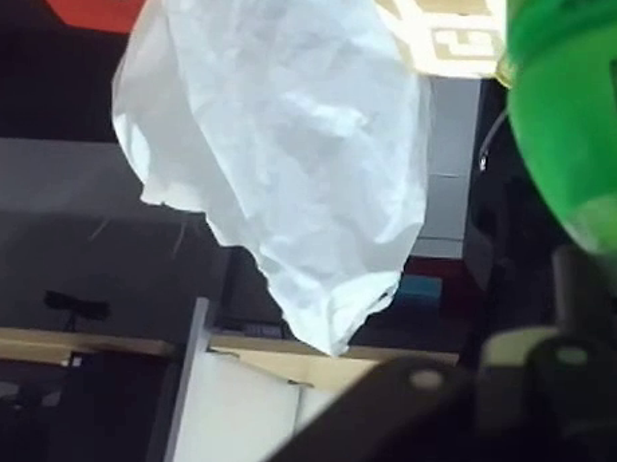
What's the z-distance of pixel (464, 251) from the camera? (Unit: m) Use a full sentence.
In this image, the depth of pixel (464, 251) is roughly 2.2 m.
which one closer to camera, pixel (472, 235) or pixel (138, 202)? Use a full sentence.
Of pixel (472, 235) and pixel (138, 202), the shallower in depth is pixel (472, 235).
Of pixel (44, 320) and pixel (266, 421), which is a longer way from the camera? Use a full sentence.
Between pixel (44, 320) and pixel (266, 421), the object deeper in the scene is pixel (44, 320).
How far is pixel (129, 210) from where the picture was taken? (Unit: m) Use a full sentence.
The depth of pixel (129, 210) is 3.1 m.
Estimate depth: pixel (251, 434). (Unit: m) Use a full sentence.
Pixel (251, 434) is at a depth of 2.4 m.
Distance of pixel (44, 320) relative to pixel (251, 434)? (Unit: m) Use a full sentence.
Between pixel (251, 434) and pixel (44, 320), the distance is 1.0 m.
